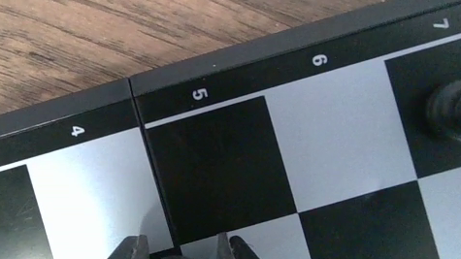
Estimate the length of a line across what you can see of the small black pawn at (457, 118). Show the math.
Actual size ≈ 1.5 cm
Opposite edges: (457, 80), (457, 141)
Size in pixels = 141 - 80 = 61 px
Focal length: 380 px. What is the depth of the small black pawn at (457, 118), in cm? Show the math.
Distance = focal length × actual size / size in pixels = 380 × 1.5 / 61 = 9.3 cm
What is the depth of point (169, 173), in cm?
9.8
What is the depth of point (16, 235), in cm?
10.0
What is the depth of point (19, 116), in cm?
10.0
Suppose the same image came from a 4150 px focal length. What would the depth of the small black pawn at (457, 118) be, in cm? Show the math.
Distance = focal length × actual size / size in pixels = 4150 × 1.5 / 61 = 102.0 cm
